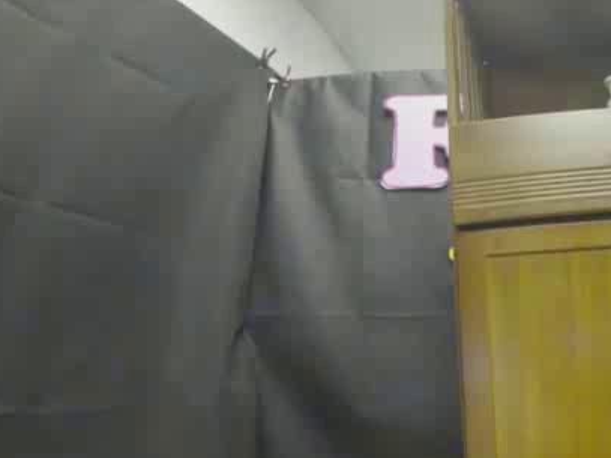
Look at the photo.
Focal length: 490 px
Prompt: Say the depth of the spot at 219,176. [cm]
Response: 132.7 centimeters

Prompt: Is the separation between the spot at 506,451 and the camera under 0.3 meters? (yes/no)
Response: No

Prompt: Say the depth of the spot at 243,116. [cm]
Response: 148.2 centimeters

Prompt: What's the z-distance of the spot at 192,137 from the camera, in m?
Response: 1.277 meters

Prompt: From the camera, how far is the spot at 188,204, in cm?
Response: 120.5 centimeters

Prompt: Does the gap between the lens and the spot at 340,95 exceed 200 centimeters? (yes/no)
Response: No

